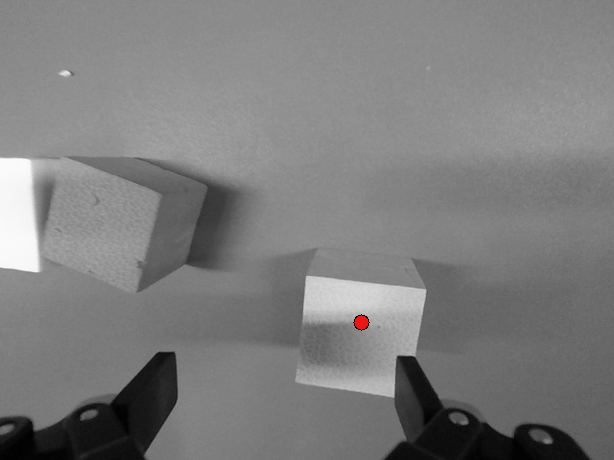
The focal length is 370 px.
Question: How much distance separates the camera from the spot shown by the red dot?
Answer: 0.186 meters

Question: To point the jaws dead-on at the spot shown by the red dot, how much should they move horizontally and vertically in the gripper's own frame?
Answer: right by 0.036 meters, up by 0.016 meters

